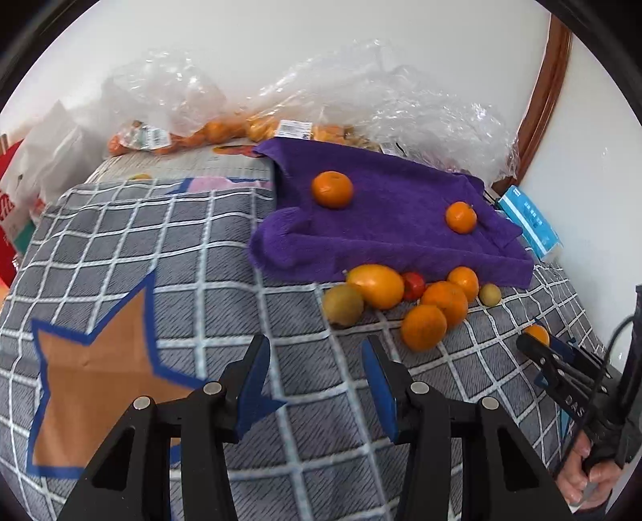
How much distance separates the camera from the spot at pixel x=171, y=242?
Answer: Estimated at 0.174 m.
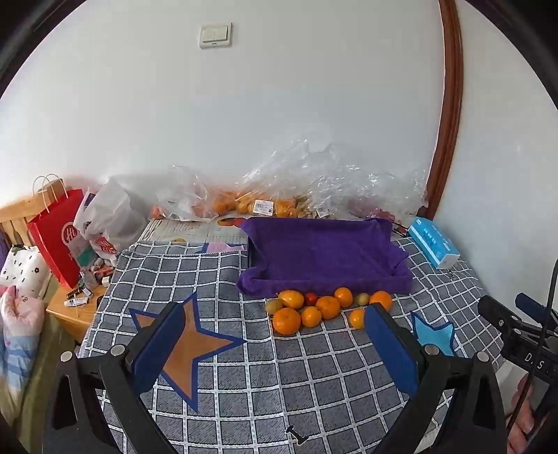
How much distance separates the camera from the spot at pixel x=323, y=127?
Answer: Estimated at 0.542 m.
